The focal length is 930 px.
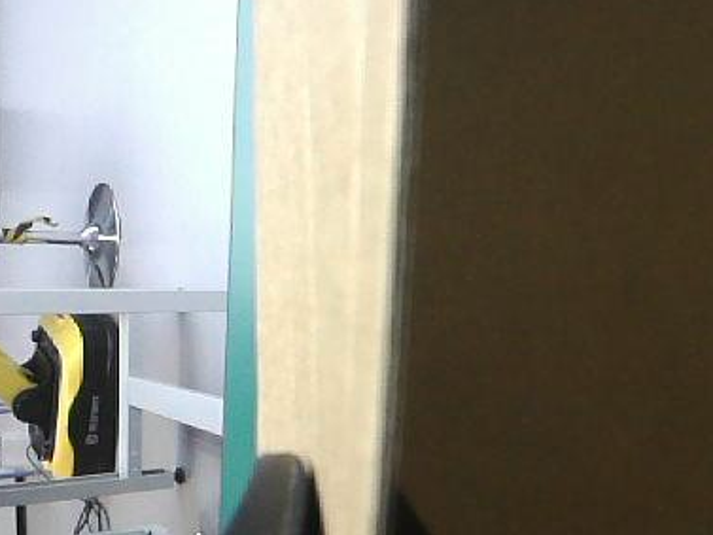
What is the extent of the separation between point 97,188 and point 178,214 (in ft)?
1.966

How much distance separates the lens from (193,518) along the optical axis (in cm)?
231.2

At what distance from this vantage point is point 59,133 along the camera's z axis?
334.1 cm

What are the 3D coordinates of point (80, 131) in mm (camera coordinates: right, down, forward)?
(-936, -462, 3145)

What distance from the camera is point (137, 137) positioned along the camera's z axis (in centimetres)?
273.8

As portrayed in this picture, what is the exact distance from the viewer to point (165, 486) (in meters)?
2.411

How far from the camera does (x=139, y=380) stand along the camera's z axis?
8.181 ft

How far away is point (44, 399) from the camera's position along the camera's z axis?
2.644 m

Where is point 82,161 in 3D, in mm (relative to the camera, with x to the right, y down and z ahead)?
(-926, -358, 3131)

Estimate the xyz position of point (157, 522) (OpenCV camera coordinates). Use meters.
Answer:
(-0.536, 0.690, 2.500)

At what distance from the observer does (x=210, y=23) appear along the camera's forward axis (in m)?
2.341

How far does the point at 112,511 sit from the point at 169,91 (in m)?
1.245

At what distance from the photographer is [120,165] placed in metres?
2.854

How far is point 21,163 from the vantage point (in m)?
3.733
